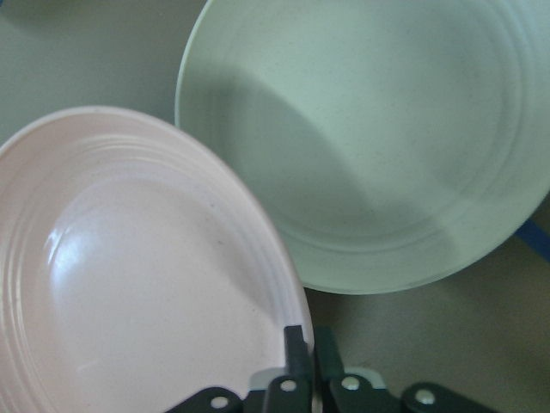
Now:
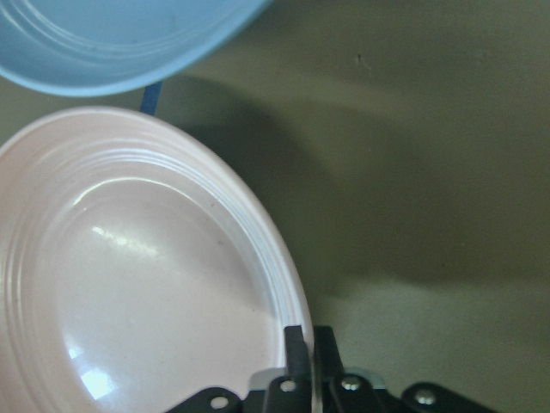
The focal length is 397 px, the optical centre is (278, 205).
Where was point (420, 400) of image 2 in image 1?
on the gripper
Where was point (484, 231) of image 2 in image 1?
out of view
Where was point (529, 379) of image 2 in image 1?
out of view
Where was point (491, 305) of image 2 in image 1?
out of view
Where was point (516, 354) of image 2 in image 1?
out of view
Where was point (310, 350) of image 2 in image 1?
on the gripper
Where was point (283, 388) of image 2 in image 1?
on the gripper
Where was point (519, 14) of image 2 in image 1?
out of view
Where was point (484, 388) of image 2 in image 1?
out of view
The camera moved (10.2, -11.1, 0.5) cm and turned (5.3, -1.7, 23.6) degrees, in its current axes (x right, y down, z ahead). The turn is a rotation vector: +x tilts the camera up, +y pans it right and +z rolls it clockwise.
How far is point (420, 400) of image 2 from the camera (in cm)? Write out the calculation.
Match in image 1: it moves with the camera, so can't triangulate
Depth ≈ 10.3 cm
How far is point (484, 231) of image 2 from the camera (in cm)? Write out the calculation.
Match in image 1: out of view, so can't triangulate
Depth ≈ 17.1 cm
